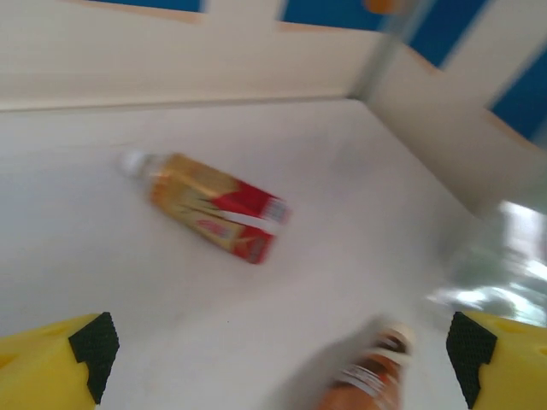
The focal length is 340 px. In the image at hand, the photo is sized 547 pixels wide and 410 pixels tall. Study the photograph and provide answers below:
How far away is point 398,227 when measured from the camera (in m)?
0.486

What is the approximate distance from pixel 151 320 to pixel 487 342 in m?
0.280

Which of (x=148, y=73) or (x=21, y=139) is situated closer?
(x=21, y=139)

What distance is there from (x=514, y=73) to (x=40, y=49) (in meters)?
0.661

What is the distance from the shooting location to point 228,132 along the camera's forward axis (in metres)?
0.505

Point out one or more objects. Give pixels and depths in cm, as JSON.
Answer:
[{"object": "brown bottle", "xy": [370, 375], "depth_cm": 27.1}]

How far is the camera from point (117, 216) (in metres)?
0.353

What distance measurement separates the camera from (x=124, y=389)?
25.7 centimetres

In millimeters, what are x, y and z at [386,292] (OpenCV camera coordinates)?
(135, 105, 401)

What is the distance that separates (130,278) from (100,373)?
0.244m

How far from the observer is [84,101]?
454 mm

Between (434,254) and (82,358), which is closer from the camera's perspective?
(82,358)

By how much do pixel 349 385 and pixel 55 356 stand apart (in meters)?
0.245

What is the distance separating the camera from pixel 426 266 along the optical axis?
0.452m

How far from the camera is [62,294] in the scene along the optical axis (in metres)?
0.287

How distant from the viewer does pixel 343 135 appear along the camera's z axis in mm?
604

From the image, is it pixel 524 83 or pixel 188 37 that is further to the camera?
pixel 524 83

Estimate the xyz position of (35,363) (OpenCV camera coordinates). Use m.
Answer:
(-0.048, 0.032, 0.067)
